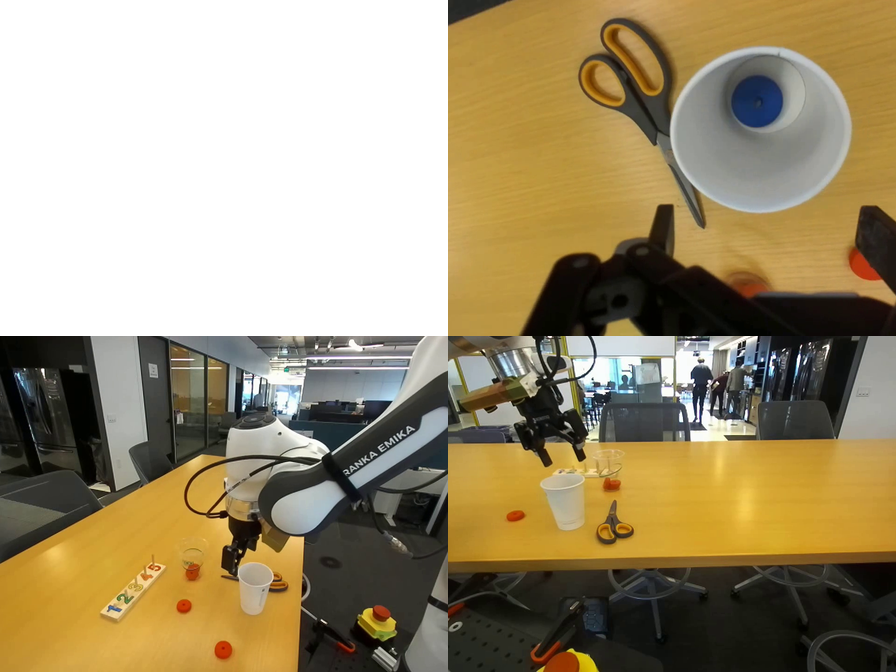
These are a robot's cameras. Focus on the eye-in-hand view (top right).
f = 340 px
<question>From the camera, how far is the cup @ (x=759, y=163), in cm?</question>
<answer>22.4 cm</answer>
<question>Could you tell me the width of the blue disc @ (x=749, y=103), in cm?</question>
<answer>4.0 cm</answer>
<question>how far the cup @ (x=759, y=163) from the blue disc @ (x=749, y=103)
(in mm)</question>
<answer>65 mm</answer>
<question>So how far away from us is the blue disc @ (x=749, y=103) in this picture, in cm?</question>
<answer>26.8 cm</answer>
